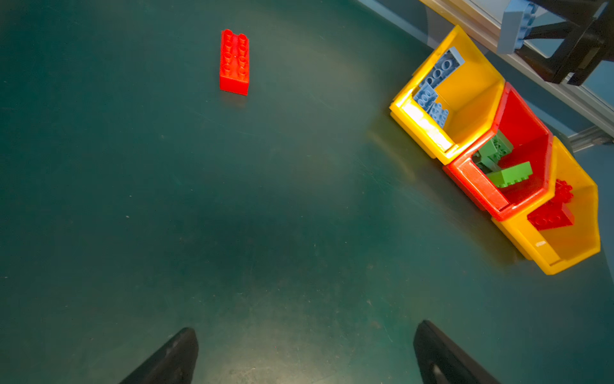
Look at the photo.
left/right + up/down from the gripper axis to the blue brick at x=448, y=63
A rough figure will do. Say it as you would aloud.
Right by twenty-four centimetres, then up by thirteen centimetres
how far forward along the gripper's pointing direction is the blue brick at x=448, y=63 relative to the finger tips
A rough figure will do. Say it as you would aloud.
Thirty-four centimetres
